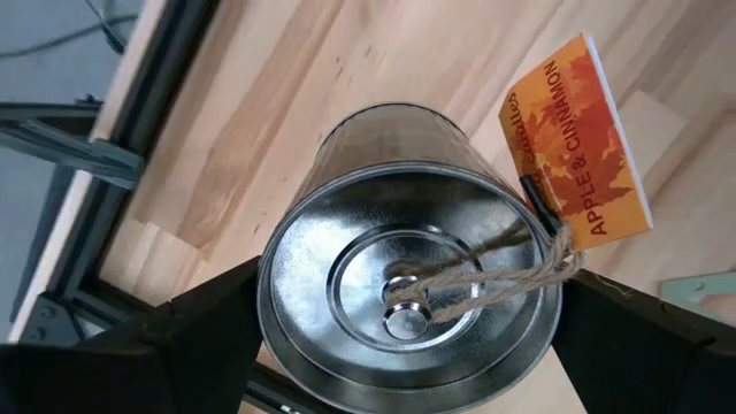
Should the camera swing right or left to carry the orange tag at x=560, y=122 away from the centre of the view?
Answer: left
Suppose the left side of the image were blacked out. Would the orange tag at x=560, y=122 be hidden?
Answer: no
